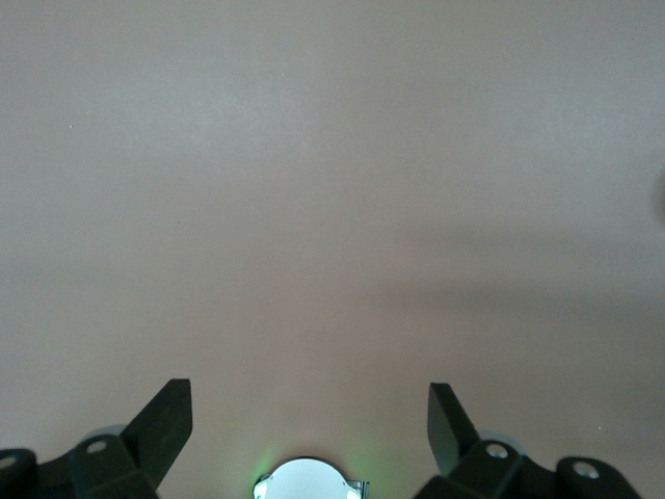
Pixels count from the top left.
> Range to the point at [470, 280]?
Approximately 61.9cm.
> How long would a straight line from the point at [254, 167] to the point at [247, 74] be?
Approximately 13.0cm.
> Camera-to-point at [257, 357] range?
Approximately 65.8cm.
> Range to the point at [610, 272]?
Approximately 61.0cm.
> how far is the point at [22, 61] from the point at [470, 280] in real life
Approximately 72.9cm.
